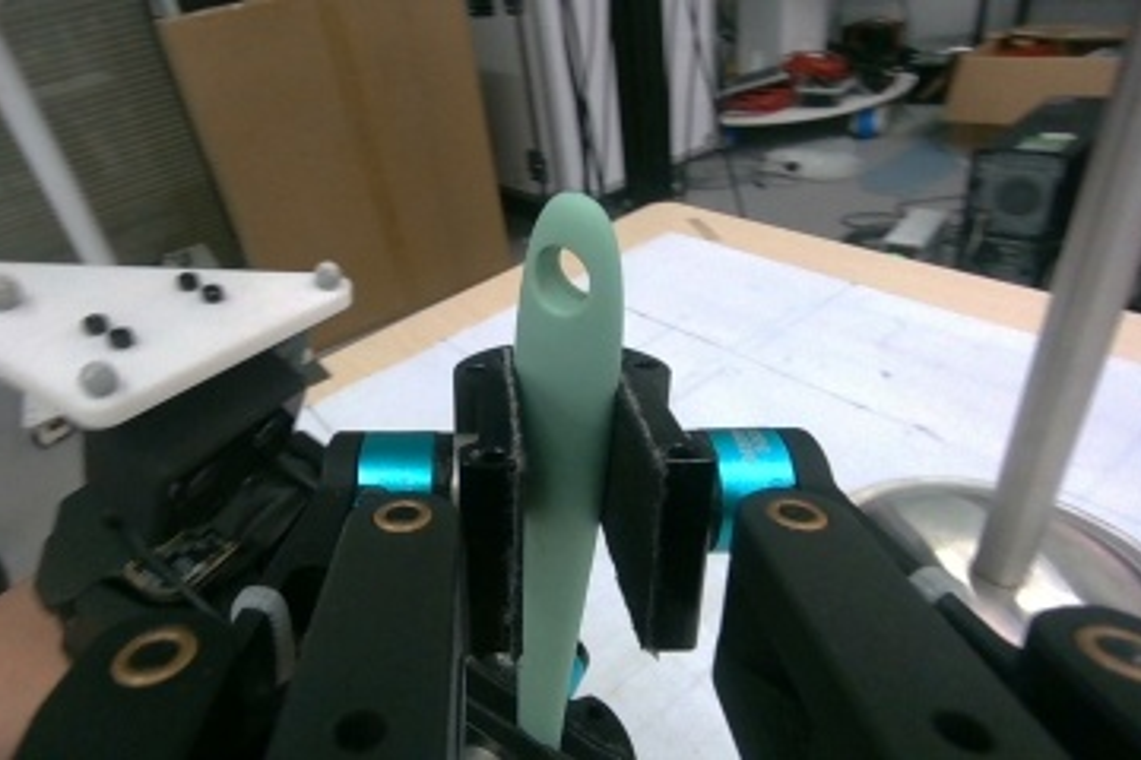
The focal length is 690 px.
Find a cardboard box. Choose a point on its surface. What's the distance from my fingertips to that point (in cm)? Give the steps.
Where the fingertips would meet: at (539, 419), depth ~ 11.2 cm
Cardboard box: at (328, 87), depth ~ 172.9 cm
Ahead = object depth - fingertip depth = 172.9 - 11.2 = 161.7 cm
Right of the fingertips ~ -40.4 cm
Down from the fingertips ~ -74.2 cm
Straight-line distance = sqrt(ahead**2 + right**2 + down**2) = sqrt(161.7**2 + (-40.4)**2 + (-74.2)**2) = 182.4 cm
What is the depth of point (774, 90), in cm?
272.4
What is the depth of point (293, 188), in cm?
179.6
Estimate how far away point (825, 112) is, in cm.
259.4
